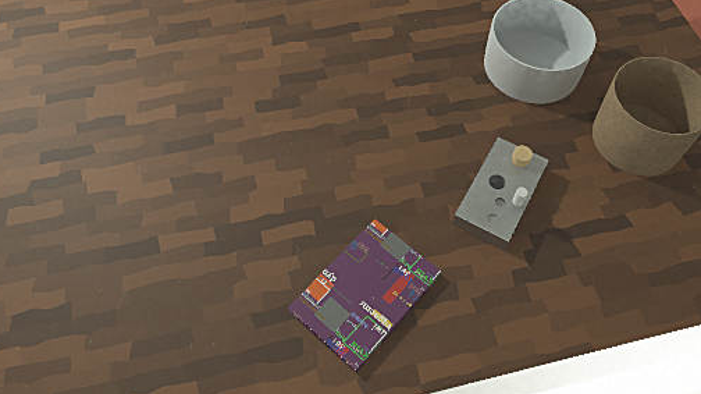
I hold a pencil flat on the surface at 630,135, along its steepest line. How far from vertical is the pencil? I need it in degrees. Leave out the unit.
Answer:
1
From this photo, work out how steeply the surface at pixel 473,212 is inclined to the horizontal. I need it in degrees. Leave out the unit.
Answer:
0
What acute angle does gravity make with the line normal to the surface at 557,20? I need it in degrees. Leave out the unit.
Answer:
89
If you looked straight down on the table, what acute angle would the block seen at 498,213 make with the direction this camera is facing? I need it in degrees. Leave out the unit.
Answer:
30
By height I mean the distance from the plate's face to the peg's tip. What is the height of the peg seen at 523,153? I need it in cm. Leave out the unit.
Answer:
1.6
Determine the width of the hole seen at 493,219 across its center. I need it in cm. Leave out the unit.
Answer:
1.6
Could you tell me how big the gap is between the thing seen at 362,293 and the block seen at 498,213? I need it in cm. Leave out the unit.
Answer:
7.3
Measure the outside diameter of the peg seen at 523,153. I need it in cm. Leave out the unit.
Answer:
2.7
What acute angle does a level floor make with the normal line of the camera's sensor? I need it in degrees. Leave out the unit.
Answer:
60
